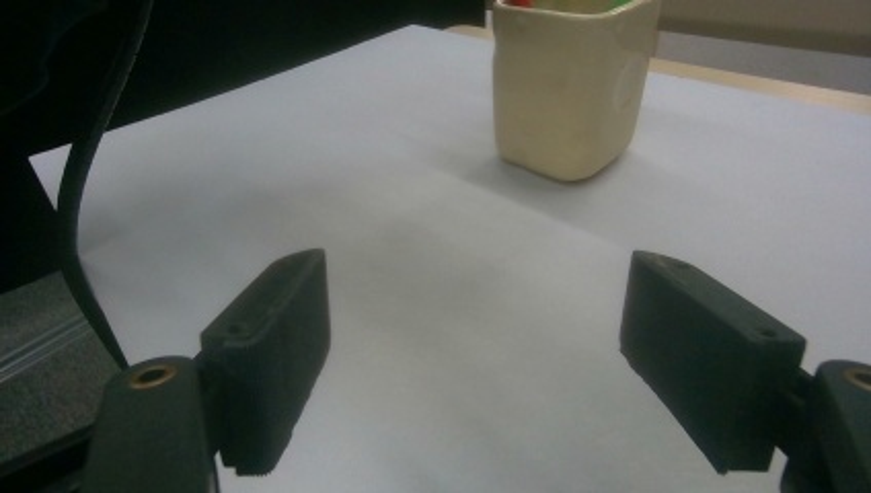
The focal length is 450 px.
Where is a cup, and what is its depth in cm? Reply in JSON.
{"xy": [570, 87], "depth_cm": 26.8}
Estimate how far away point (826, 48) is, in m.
1.319
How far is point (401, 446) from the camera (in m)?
0.183
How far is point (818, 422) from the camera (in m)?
0.059
